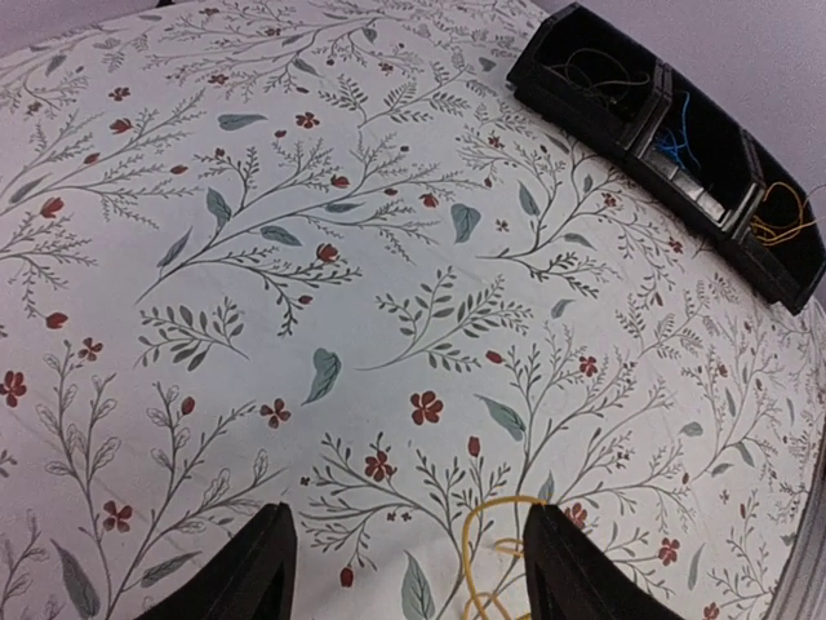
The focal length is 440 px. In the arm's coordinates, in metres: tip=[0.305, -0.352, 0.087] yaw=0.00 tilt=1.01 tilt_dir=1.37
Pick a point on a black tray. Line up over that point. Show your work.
Black tray: pixel (600, 122)
Where the gripper would land: (349, 531)
Gap right in the image ≈ 0.183 m
Gap up in the image ≈ 0.295 m
Image right, in the arm's axes = (cos(yaw), sin(yaw)) = (cos(0.00), sin(0.00)) = (1.000, 0.000)
Image up, in the arm's axes = (-sin(yaw), cos(yaw)) = (0.000, 1.000)
Move = gap right · image right + gap up · image up = 0.183 · (1.000, 0.000) + 0.295 · (0.000, 1.000) = (0.183, 0.295) m
New position = tip + move = (0.305, -0.352) + (0.183, 0.295) = (0.488, -0.057) m
Length of the move = √(0.183² + 0.295²) = 0.347 m
Lined up already (within 0.02 m)? 0.347 ≥ 0.02, so no
